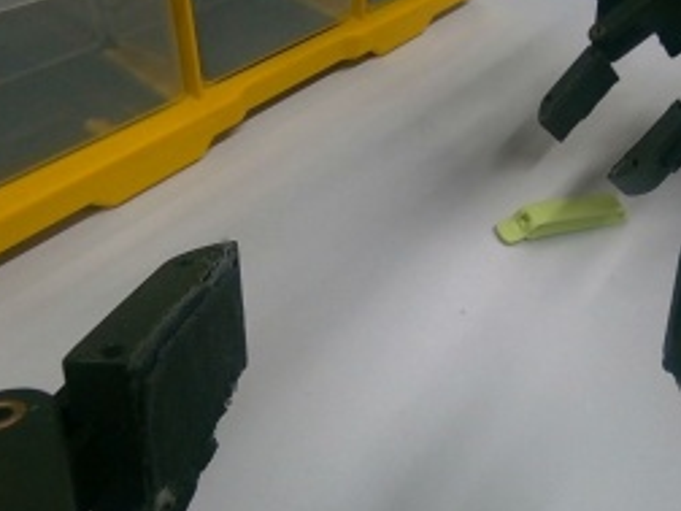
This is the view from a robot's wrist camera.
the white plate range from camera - Not in the image.
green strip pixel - (560, 214)
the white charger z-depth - Not in the image.
